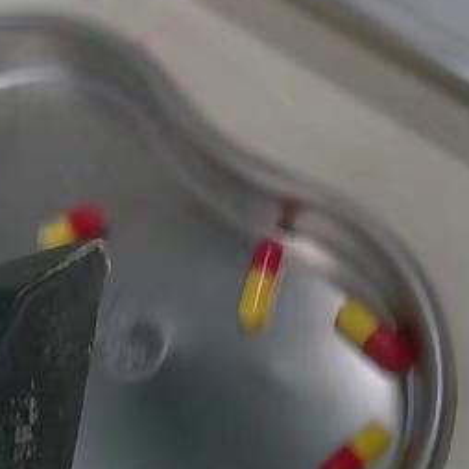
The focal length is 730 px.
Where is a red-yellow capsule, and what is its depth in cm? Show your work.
Pixel: (261, 287)
Endpoints: (249, 332), (272, 240)
Size in the image = √((272 - 249)² + (332 - 240)²) = 95 px
True size ≈ 2.4 cm
Distance = focal length · true size / size in the image = 730 · 2.4 / 95 = 18.4 cm
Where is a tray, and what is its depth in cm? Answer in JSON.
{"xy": [6, 120], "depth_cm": 21.4}
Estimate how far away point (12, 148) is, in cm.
21.0
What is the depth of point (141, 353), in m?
0.182
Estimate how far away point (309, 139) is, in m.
0.211
